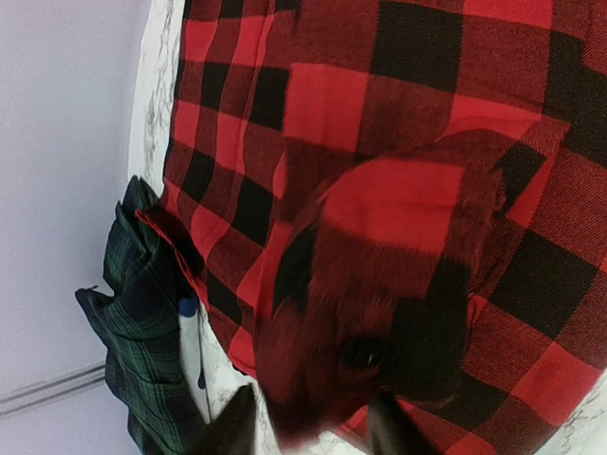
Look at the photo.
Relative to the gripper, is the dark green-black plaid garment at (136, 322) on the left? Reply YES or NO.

YES

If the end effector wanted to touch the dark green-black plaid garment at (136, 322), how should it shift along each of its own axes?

left 16.9 centimeters, down 10.3 centimeters and forward 14.7 centimeters

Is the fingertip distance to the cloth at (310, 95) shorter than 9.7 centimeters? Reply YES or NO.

NO

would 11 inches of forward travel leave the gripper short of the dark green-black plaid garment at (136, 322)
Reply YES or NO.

NO

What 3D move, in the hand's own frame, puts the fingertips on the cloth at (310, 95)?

left 0.1 centimeters, up 8.8 centimeters and forward 13.1 centimeters

